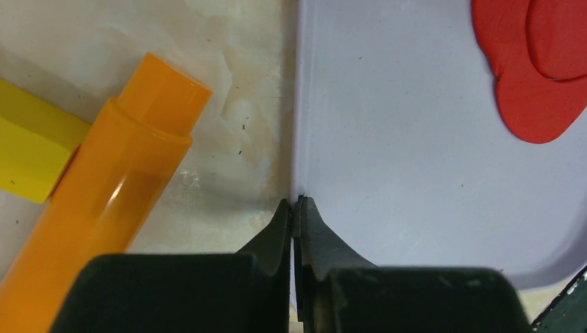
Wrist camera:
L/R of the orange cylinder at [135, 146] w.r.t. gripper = Left.
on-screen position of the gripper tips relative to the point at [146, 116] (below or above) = Below.
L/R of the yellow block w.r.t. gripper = Left.
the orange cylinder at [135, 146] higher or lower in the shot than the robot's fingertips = Higher.
